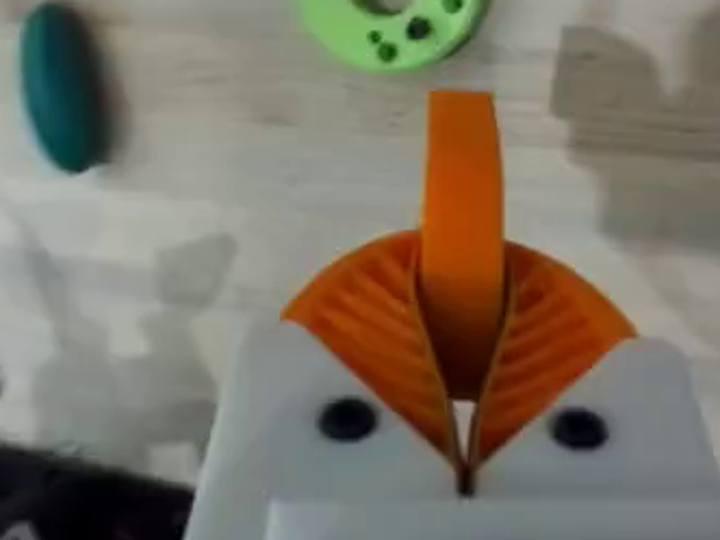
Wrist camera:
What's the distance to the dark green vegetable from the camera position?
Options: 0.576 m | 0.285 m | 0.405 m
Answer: 0.405 m
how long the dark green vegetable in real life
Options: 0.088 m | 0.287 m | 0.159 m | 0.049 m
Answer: 0.088 m
